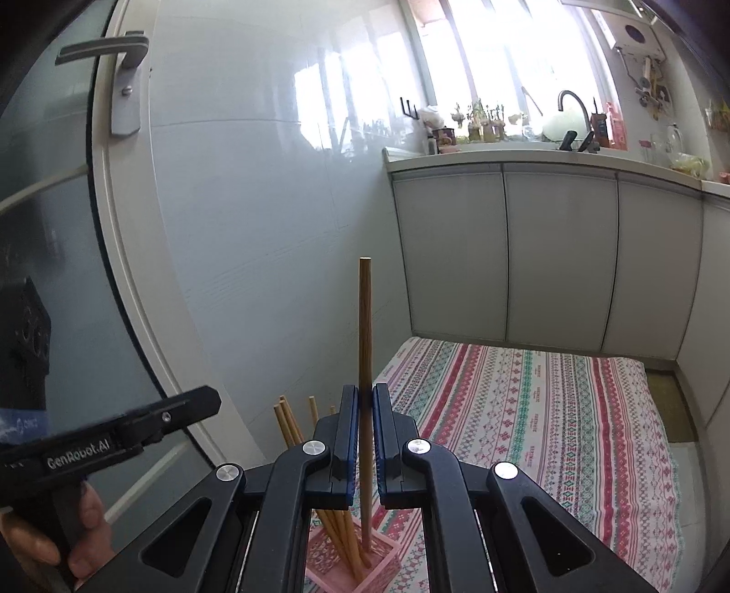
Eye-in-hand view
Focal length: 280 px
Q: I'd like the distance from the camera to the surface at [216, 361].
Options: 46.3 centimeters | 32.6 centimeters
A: 46.3 centimeters
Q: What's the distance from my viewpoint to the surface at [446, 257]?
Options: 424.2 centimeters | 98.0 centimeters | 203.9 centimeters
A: 98.0 centimeters
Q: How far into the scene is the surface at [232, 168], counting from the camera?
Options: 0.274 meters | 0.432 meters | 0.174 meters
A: 0.432 meters
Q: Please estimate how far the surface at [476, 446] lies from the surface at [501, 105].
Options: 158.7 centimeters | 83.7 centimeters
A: 158.7 centimeters
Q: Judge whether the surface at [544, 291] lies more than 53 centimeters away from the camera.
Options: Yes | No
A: Yes
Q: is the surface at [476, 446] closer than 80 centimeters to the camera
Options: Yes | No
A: Yes
